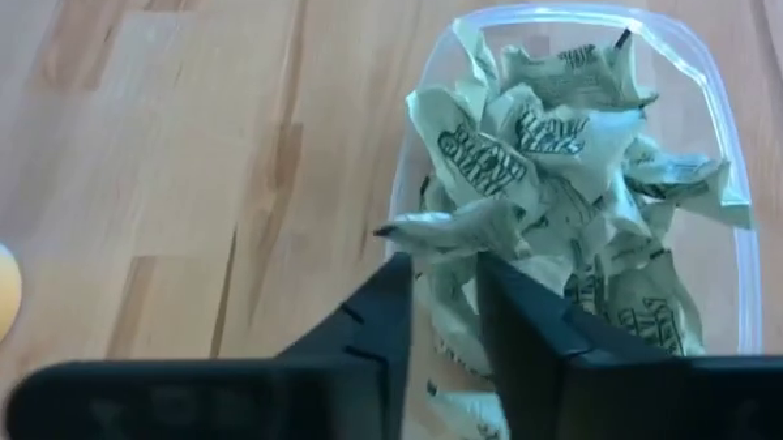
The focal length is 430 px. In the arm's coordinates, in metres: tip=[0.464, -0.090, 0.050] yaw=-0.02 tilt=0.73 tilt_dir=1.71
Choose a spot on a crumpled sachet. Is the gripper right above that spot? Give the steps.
Crumpled sachet: pixel (446, 229)
Where the gripper would land: (454, 282)
Gap right in the picture ~ -0.001 m
Gap up in the picture ~ 0.012 m
Picture right, in the arm's axes = (cos(yaw), sin(yaw)) = (cos(-0.02), sin(-0.02)) = (1.000, -0.020)
Picture up, in the arm's axes = (-sin(yaw), cos(yaw)) = (0.020, 1.000)
Move = gap right * picture right + gap up * picture up = -0.001 * (1.000, -0.020) + 0.012 * (0.020, 1.000) = (-0.001, 0.012) m
New position = tip + move = (0.464, -0.090) + (-0.001, 0.012) = (0.463, -0.078) m
Length of the move = sqrt((-0.001)**2 + 0.012**2) = 0.012 m
Lined up (within 0.02 m)? 0.012 < 0.02, so yes
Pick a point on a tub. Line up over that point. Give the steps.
Tub: pixel (728, 140)
Where the gripper would land: (454, 282)
Gap right in the picture ~ 0.111 m
Gap up in the picture ~ 0.063 m
Picture right, in the arm's axes = (cos(yaw), sin(yaw)) = (cos(-0.02), sin(-0.02)) = (1.000, -0.020)
Picture up, in the arm's axes = (-sin(yaw), cos(yaw)) = (0.020, 1.000)
Move = gap right * picture right + gap up * picture up = 0.111 * (1.000, -0.020) + 0.063 * (0.020, 1.000) = (0.112, 0.061) m
New position = tip + move = (0.464, -0.090) + (0.112, 0.061) = (0.576, -0.029) m
Length of the move = sqrt(0.112**2 + 0.061**2) = 0.128 m
Lined up before the move (within 0.02 m)? 0.128 >= 0.02, so no
